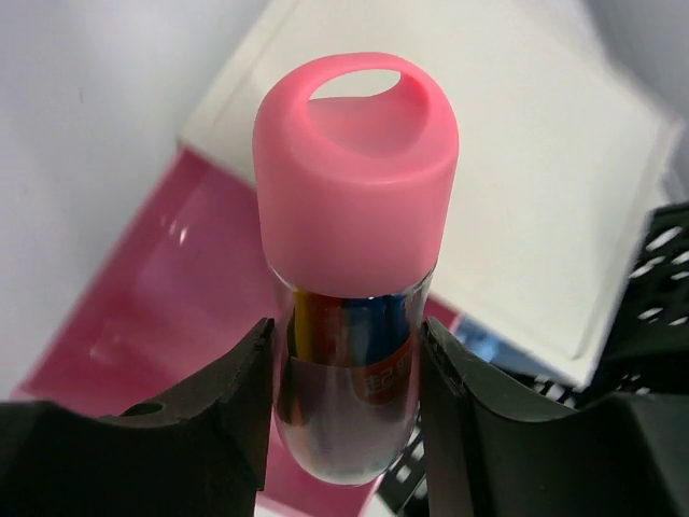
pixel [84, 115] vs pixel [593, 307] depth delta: 75 millimeters.
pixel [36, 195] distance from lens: 284 millimeters.
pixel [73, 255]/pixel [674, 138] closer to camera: Pixel [674, 138].
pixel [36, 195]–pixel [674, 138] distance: 408 millimeters.
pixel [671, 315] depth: 206 millimeters.
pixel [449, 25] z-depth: 207 millimeters.
